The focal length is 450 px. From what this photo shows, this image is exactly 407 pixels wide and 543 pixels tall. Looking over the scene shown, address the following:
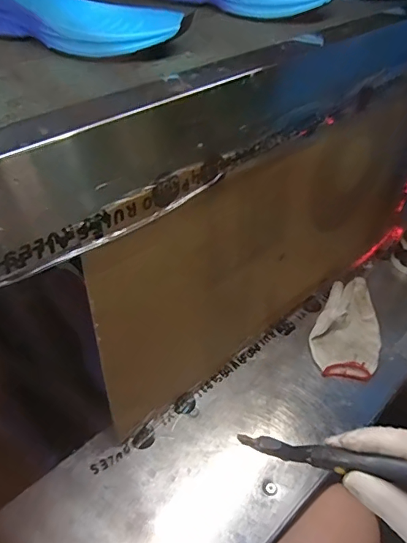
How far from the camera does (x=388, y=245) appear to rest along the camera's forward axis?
890 mm

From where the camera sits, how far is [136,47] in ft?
1.430

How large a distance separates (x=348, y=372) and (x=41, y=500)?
0.446m

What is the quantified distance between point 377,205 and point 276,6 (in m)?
0.421

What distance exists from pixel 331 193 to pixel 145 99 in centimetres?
41.5

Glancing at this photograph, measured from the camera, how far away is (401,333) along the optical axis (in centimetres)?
73.3

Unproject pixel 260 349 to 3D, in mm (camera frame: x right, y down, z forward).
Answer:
(88, 121, 698)

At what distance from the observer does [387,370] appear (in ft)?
2.235

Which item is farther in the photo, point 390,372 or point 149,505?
point 390,372

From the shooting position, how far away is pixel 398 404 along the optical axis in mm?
727

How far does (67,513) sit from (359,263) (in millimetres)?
636

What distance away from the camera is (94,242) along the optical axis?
1.248 ft

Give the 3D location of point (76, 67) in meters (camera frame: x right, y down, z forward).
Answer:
(-0.118, -0.191, 0.425)

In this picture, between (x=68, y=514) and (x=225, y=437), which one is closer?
(x=68, y=514)

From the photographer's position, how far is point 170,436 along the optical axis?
1.916 feet

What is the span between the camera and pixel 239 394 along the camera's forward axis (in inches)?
25.17

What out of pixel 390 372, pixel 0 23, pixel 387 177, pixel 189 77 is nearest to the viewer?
pixel 189 77

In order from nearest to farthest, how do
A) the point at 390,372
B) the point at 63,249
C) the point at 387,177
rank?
the point at 63,249 < the point at 390,372 < the point at 387,177

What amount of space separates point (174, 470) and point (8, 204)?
1.287 ft

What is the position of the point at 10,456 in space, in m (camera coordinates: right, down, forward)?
(-0.245, 0.235, 0.567)

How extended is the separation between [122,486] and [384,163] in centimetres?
65.5

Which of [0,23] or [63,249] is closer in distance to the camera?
[63,249]

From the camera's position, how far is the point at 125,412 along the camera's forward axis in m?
0.561
